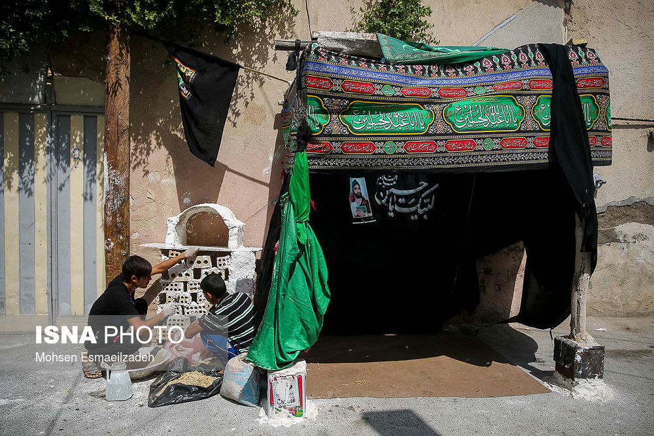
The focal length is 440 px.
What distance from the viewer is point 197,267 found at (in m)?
4.55

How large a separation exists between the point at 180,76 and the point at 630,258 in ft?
19.9

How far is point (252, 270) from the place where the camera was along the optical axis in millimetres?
4590

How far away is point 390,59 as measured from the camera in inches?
148

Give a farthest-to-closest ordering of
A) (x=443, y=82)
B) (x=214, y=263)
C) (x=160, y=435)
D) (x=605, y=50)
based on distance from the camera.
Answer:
1. (x=605, y=50)
2. (x=214, y=263)
3. (x=443, y=82)
4. (x=160, y=435)

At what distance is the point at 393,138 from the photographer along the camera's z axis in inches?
141

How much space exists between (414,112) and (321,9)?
2.52 meters

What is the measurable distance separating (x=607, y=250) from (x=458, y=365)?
2.94 m

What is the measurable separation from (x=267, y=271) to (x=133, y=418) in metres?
1.49

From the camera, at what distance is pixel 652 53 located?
5.77 metres

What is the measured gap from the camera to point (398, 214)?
16.2ft

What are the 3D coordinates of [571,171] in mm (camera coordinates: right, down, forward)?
(2044, -388, 3637)

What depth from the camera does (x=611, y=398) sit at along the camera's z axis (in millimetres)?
3729

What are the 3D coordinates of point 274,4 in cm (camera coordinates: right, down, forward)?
(-64, -258, 526)

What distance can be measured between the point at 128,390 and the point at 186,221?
1.93 m

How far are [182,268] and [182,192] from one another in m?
1.06

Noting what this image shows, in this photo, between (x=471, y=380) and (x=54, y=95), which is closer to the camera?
(x=471, y=380)

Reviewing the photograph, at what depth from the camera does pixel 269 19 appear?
5.28m

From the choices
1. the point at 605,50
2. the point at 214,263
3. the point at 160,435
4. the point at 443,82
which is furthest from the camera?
the point at 605,50

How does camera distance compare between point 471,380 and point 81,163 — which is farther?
point 81,163

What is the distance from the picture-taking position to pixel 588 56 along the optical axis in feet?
12.5

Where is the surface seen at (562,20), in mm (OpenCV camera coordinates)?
(3083, -2590, 5715)

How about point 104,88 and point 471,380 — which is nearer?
point 471,380
